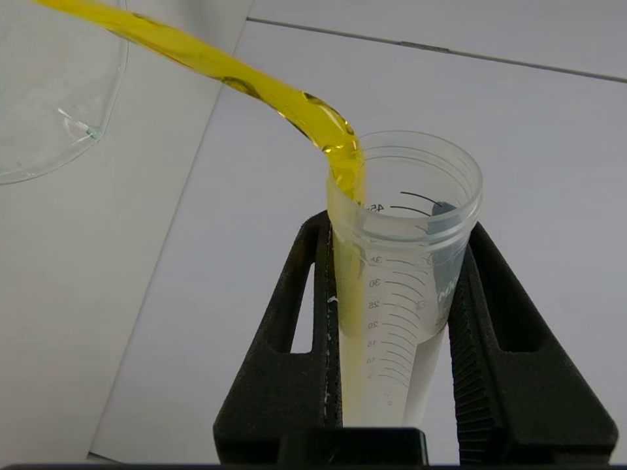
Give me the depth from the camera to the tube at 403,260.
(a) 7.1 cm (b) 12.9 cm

b

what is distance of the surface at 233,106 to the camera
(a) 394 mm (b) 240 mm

a

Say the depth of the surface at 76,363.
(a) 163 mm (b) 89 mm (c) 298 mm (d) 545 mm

c

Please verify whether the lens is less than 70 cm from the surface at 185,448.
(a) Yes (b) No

a

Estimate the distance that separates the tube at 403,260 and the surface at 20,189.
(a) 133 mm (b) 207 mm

b

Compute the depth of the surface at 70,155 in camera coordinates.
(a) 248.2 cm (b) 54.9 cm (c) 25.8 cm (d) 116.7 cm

c

